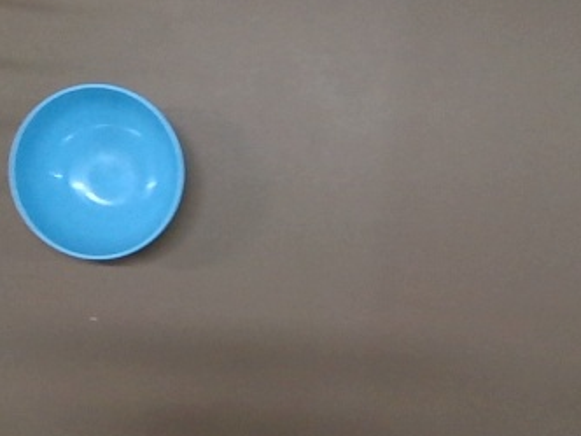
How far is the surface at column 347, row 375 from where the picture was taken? Measured from the camera, the surface at column 347, row 375 is 58.0 centimetres away.
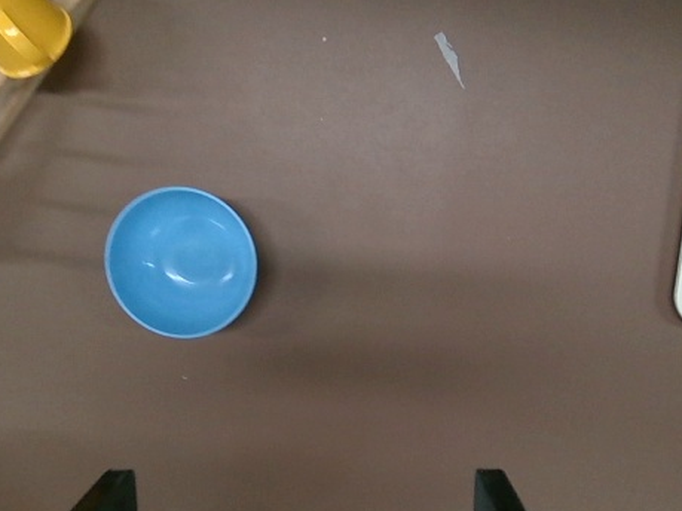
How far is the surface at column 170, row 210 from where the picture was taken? Measured from the camera, the surface at column 170, row 210 is 52.1 centimetres away.
